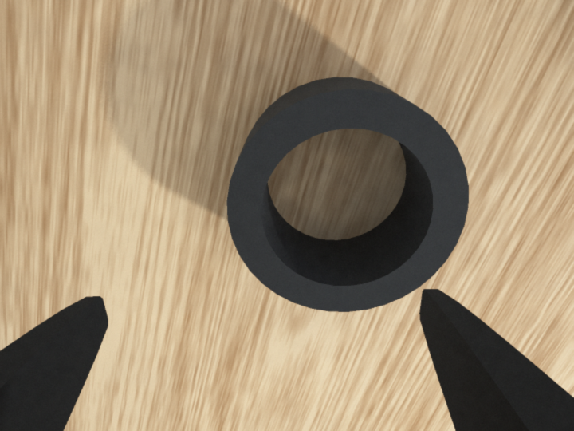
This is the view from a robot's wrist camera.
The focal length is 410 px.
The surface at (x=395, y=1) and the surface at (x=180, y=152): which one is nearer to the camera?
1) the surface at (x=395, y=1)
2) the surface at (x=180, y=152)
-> 1
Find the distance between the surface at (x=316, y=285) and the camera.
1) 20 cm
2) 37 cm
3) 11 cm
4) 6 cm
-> 1
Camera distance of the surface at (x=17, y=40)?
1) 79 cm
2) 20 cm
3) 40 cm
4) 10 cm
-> 2
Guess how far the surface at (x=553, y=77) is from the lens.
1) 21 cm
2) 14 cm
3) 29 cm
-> 1
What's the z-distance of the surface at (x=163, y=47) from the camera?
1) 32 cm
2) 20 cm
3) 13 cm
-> 2
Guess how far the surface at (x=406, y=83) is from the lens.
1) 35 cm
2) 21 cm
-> 2
